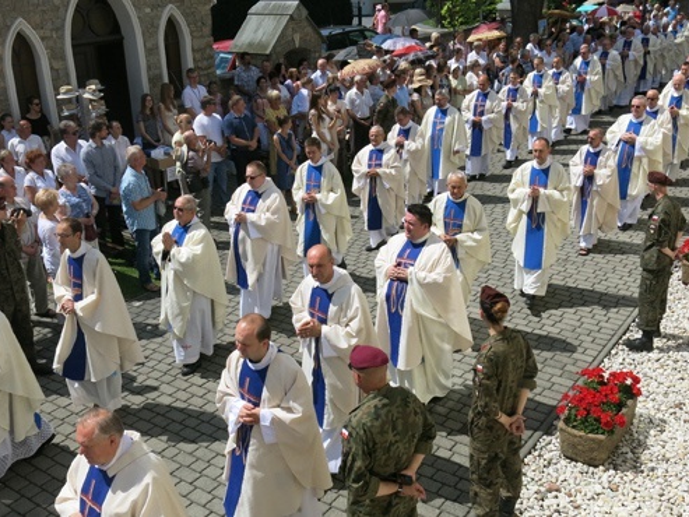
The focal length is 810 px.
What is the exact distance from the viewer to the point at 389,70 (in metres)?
18.4

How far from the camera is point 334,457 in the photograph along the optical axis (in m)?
6.95

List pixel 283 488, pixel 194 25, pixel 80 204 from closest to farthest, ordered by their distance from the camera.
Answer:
1. pixel 283 488
2. pixel 80 204
3. pixel 194 25

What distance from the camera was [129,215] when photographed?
1042 centimetres

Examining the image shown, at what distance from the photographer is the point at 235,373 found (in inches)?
220

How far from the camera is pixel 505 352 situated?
5676 millimetres

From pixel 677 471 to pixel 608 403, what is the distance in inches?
30.4

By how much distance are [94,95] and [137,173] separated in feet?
11.2

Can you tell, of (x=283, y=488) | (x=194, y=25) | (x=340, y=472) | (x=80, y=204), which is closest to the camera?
(x=283, y=488)

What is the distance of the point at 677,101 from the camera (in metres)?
14.6

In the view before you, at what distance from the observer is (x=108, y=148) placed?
11.7 meters

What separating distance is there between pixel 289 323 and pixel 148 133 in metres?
5.88

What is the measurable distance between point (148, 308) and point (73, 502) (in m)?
5.77

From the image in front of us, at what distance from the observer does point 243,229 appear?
946cm

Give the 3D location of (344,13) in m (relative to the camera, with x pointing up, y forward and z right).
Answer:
(9.81, 32.44, 0.00)

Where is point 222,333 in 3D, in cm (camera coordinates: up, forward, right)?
(-88, 959, -144)

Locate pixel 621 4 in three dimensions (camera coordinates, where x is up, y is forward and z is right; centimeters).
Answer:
(1122, 3592, 1224)

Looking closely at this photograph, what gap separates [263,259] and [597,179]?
5244 mm

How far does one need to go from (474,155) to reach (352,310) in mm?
9524

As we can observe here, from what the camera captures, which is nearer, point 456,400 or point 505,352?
point 505,352

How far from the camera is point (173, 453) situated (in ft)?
23.9

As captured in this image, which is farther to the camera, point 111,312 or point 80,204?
point 80,204
